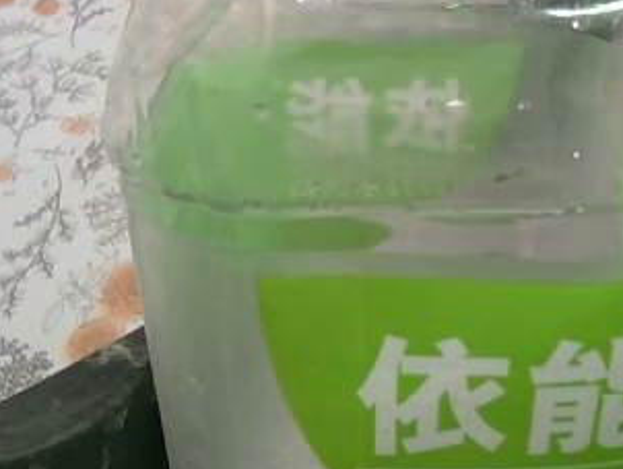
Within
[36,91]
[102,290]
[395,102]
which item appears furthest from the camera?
[36,91]

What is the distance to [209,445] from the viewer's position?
7.5 centimetres

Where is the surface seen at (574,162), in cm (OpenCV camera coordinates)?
(2.0, -0.5, 5.8)

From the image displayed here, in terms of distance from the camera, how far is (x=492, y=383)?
0.065m

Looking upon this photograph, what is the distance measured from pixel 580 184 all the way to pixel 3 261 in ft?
1.598

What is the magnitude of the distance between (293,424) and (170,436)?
1.7 cm

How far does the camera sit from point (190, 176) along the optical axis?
0.062 metres

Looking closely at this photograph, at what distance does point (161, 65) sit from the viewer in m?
0.063

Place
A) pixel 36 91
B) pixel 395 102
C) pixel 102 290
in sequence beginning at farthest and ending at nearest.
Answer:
1. pixel 36 91
2. pixel 102 290
3. pixel 395 102

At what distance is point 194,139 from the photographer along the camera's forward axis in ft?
0.200

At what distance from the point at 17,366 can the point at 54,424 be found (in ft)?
1.344

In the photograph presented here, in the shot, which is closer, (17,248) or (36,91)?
(17,248)

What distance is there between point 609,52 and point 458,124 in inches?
0.52

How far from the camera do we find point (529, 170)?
5.9 cm

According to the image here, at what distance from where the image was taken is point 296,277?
0.204 ft

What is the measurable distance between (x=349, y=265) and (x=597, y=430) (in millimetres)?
26

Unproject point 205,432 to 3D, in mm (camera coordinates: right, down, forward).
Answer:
(-9, 18, 75)

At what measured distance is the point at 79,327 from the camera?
47.7 cm

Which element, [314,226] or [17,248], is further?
[17,248]

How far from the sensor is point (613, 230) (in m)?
0.059

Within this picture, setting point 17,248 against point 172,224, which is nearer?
point 172,224

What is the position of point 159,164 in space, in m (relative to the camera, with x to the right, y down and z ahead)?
(-0.011, -0.005, 0.063)
